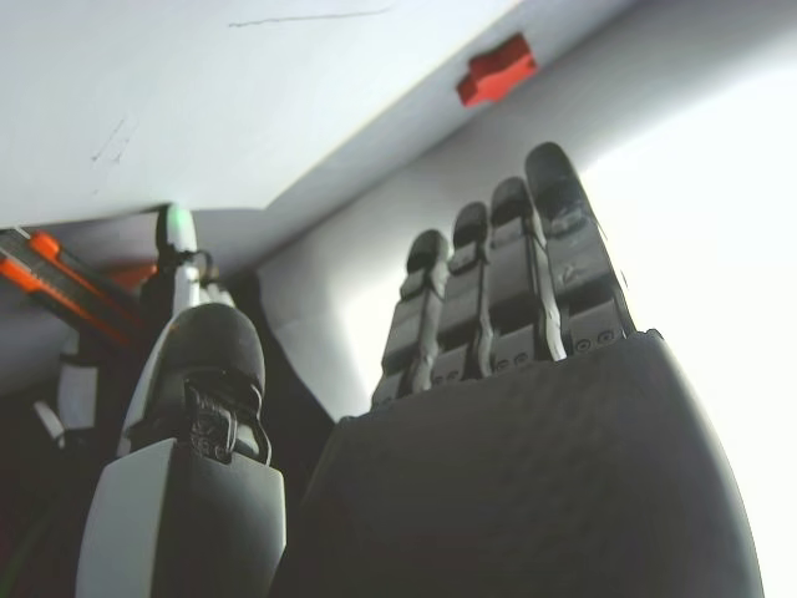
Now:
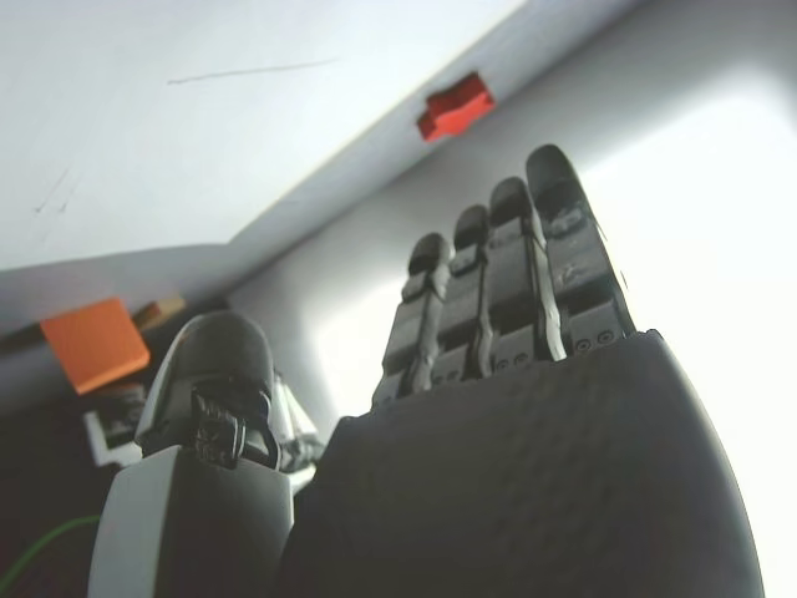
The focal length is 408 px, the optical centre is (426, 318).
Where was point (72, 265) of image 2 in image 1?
[119, 223]
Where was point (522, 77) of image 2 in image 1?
[565, 43]
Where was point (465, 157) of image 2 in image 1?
[501, 127]
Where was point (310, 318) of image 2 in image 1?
[338, 292]
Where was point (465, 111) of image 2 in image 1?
[506, 75]
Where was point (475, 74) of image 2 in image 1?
[519, 34]
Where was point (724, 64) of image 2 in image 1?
[779, 30]
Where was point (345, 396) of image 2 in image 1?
[371, 369]
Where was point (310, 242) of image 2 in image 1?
[341, 214]
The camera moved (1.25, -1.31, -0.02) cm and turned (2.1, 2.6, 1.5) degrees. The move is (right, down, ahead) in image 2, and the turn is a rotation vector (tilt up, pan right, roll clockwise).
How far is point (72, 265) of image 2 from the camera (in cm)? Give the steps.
In image 1: (119, 223)
Lens distortion: small
Corrected for the turn = (119, 223) rotated by (-2.1, -2.6, -1.5) degrees = (89, 244)
Disparity in y = 244 - 265 = -21 px
Pixels from centre = 244 - 318 = -74 px
Depth = (focal length × move down - pixels from centre × move ahead) / disparity = (408 × (-1.31) - (-74) × (-0.02)) / (-21) = (-534.48 - 1.48) / (-21) = -535.96 / (-21) = 25.5 cm
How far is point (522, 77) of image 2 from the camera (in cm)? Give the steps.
In image 1: (565, 43)
Lens distortion: small
Corrected for the turn = (565, 43) rotated by (-2.1, -2.6, -1.5) degrees = (535, 65)
Disparity in x = 535 - 522 = 13 px
Pixels from centre = 535 - 426 = 109 px
Depth = (focal length × move right - pixels from centre × move ahead) / disparity = (408 × 1.25 - 109 × (-0.02)) / 13 = (510 - (-2.18)) / 13 = 512.18 / 13 = 39.4 cm
